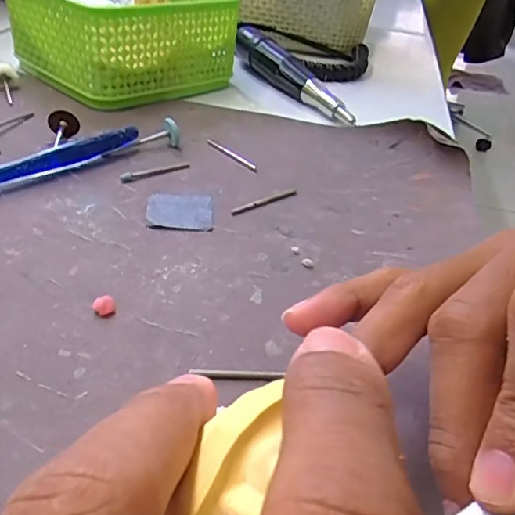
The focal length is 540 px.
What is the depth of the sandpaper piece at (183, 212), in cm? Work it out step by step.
Opposite edges: (145, 209), (212, 214)
Actual span ~ 3.3 cm
Span in the image = sqrt((212 - 145)**2 + (214 - 209)**2) = 67 px
Depth = focal length * actual span / span in the image = 540 * 3.3 / 67 = 26.6 cm
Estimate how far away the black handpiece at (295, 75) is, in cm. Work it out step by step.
Opposite edges: (236, 33), (352, 125)
Actual span ~ 11.6 cm
Span in the image = sqrt((352 - 236)**2 + (125 - 33)**2) = 148 px
Depth = focal length * actual span / span in the image = 540 * 11.6 / 148 = 42.3 cm
